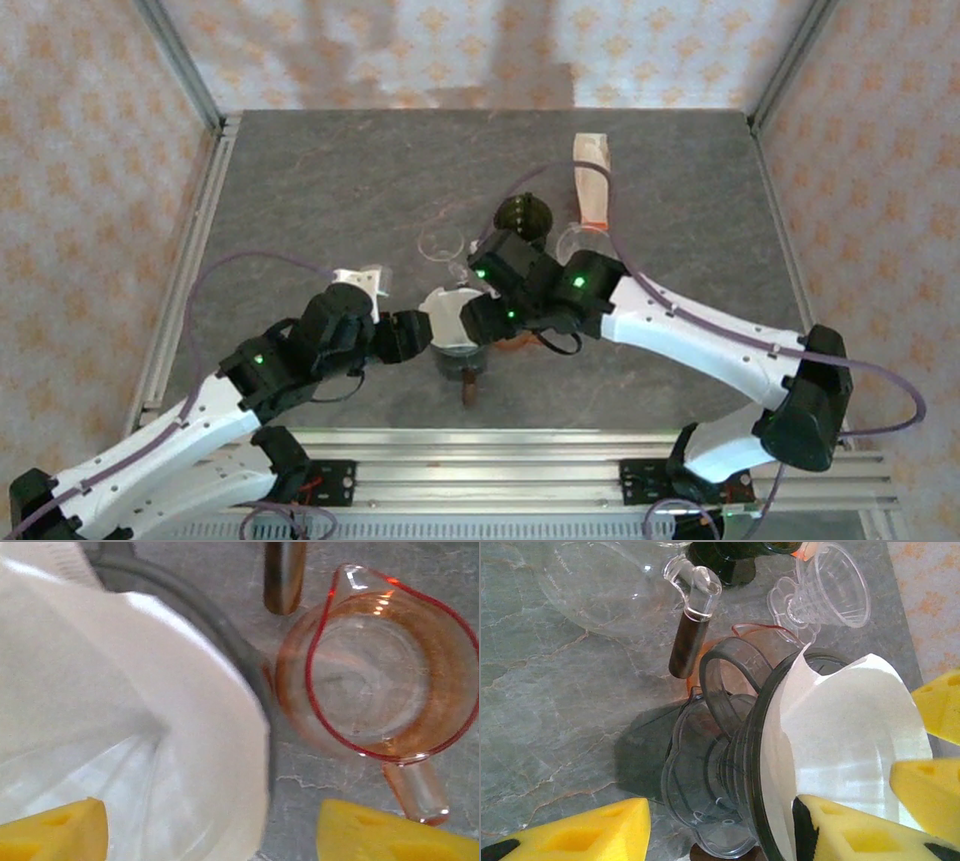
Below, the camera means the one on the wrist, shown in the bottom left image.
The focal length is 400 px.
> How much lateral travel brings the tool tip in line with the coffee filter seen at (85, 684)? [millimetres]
Left: 37 millimetres
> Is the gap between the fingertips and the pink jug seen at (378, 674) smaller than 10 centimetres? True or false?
False
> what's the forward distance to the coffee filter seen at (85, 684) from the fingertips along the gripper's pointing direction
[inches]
1.3 inches
